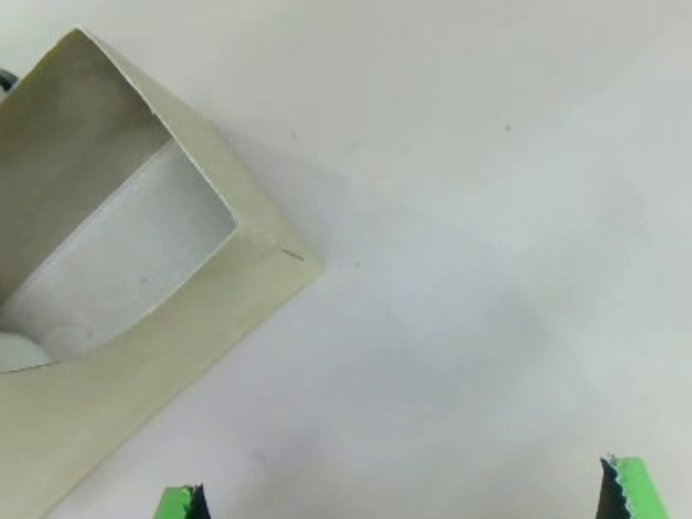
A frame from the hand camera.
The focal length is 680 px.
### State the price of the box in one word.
Unknown

### How far apart are the point at [76, 273] and the point at [32, 472] in real space, point to point (centimeters)?
approx. 9.2 cm

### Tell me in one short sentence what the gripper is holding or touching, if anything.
The gripper doesn't appear to be holding or touching anything.

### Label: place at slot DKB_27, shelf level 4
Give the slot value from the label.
DKB_27

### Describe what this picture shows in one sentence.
An open beige box sits at the left on a pale, whitish surface, with two green-and-black gripper tips showing at the bottom edge.

### camera to the point at [76, 273] distance pls
Give it in centimeters.
approx. 27.8 cm

### How far is the point at [113, 15] from where the picture was taken (centimeters)?
approx. 29.4 cm

